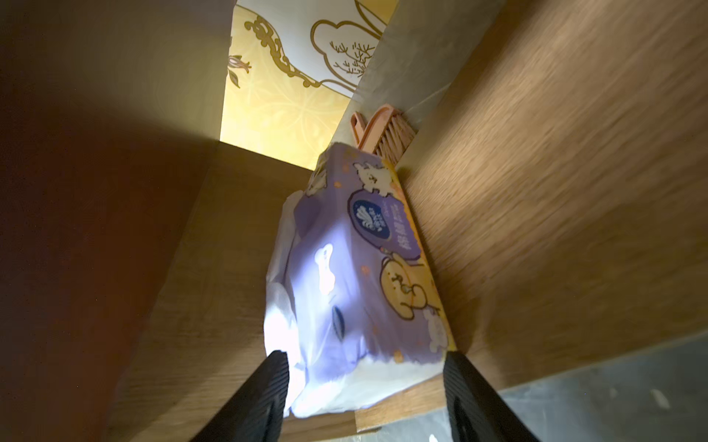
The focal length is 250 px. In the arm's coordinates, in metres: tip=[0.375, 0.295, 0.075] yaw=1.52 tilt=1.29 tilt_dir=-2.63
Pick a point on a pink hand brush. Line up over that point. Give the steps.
Pink hand brush: pixel (391, 134)
Spot straight below the gripper: (363, 364)
Offset right in the picture ≈ -0.045 m (as if seen from straight overhead; perspective puts the point's pixel right of the landing spot)
Offset up in the picture ≈ 0.182 m
Picture right, in the arm's axes = (cos(yaw), sin(yaw)) = (cos(1.52), sin(1.52)) = (0.051, 0.999)
Picture up, in the arm's axes = (-sin(yaw), cos(yaw)) = (-0.999, 0.051)
Move = offset right · picture right + offset up · picture up = -0.045 · (0.051, 0.999) + 0.182 · (-0.999, 0.051) = (-0.184, -0.036) m
Target = tip + move = (0.375, 0.295) + (-0.184, -0.036) = (0.191, 0.259) m
Distance to move = √((-0.184)² + (-0.036)²) = 0.187 m
Already lined up (within 0.02 m)? 0.187 ≥ 0.02, so no
